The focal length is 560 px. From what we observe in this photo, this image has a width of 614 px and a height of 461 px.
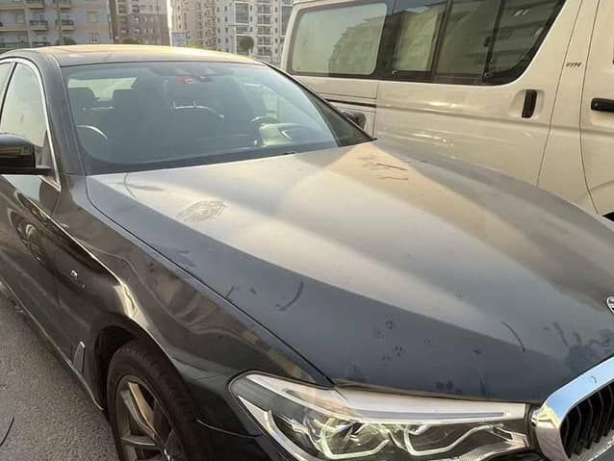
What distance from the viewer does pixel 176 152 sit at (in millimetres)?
2345

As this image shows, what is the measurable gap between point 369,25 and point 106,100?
9.14ft

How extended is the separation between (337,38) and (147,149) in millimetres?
3169

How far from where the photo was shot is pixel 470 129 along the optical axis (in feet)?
12.6

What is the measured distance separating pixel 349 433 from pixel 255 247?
0.59 meters

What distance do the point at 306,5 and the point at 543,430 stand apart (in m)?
4.91

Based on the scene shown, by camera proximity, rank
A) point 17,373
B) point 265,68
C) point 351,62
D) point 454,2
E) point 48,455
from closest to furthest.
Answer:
point 48,455 → point 17,373 → point 265,68 → point 454,2 → point 351,62

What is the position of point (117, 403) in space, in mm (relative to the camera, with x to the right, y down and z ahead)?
(-633, 580, 1819)

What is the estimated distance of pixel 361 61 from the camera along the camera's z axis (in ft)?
15.4

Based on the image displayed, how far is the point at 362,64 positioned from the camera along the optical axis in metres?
4.69

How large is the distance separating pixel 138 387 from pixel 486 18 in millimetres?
3283

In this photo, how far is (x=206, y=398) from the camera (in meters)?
1.35

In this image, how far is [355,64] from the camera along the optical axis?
476 cm

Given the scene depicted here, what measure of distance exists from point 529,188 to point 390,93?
2.17m

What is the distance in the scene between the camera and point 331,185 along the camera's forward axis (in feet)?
6.96

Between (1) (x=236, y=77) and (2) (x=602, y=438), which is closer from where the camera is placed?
(2) (x=602, y=438)

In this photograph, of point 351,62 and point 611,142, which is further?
point 351,62

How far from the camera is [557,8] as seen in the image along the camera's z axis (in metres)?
3.41

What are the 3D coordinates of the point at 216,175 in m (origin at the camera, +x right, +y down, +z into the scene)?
(-0.35, -0.21, 2.15)

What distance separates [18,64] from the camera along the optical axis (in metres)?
2.90

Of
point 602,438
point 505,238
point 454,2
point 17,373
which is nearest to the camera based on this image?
point 602,438

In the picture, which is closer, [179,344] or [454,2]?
[179,344]

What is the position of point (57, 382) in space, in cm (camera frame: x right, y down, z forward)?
(-128, 78, 278)
